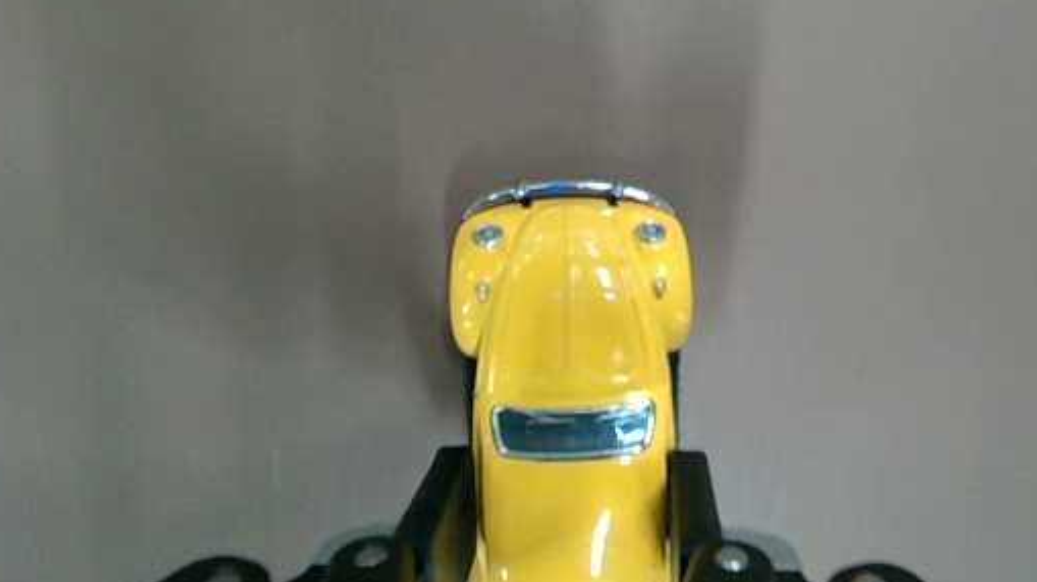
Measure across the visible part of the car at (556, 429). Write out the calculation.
Real size ≈ 3.8 cm
Endpoints: (471, 429), (675, 429)
Apparent size = 675 - 471 = 204 px
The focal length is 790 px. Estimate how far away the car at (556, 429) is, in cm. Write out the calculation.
Distance from the camera = focal length · real size / apparent size = 790 · 3.8 / 204 = 14.7 cm
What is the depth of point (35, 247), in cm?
15.3
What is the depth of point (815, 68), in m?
0.163
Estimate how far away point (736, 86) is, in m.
0.162
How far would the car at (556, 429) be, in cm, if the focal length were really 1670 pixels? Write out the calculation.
Distance from the camera = focal length · real size / apparent size = 1670 · 3.8 / 204 = 31.1 cm
